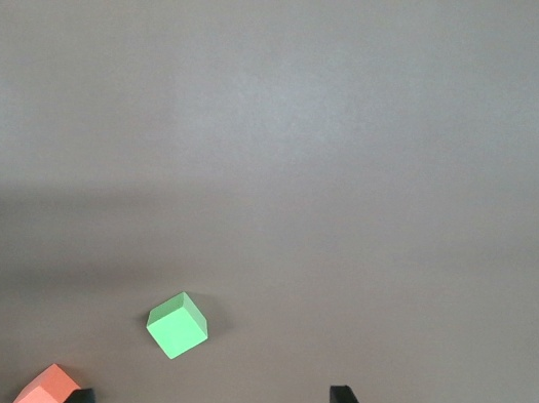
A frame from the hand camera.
Q: With respect to the orange foam cube located at [47, 392], what is the relative position of the green block located at [175, 323] along the camera's left/right, up/down and forward/back axes?
A. left by 17.7 cm / up by 9.7 cm / back by 0.8 cm B. left by 17.7 cm / down by 9.7 cm / back by 0.8 cm C. right by 17.7 cm / down by 9.7 cm / back by 0.8 cm D. right by 17.7 cm / up by 9.7 cm / back by 0.8 cm
A: D.
Q: Is the gripper opening of 4 cm wide enough to fit around the green block located at [175, 323]?
A. Yes B. No
A: B.
